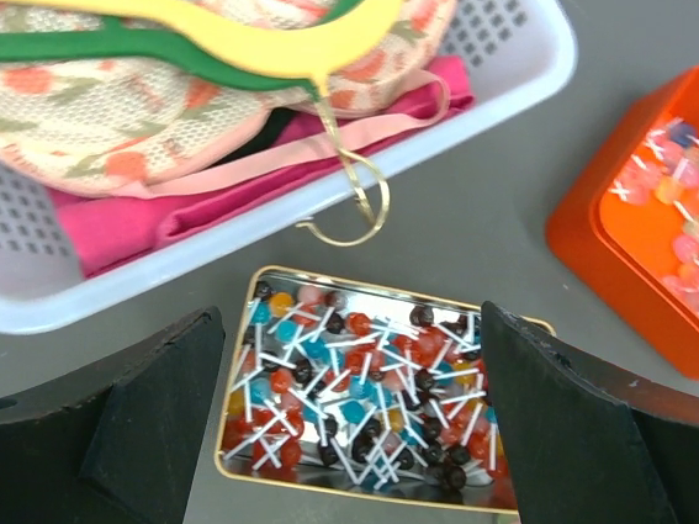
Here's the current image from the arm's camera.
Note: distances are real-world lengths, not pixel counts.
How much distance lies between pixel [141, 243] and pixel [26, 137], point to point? 7.3 centimeters
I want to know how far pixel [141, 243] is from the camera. 24.3 centimeters
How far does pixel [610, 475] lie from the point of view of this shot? 7.4 centimeters
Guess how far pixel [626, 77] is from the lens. 42.3 centimeters
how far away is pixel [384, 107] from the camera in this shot 30.5 centimeters
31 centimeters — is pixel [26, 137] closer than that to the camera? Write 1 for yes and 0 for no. 1
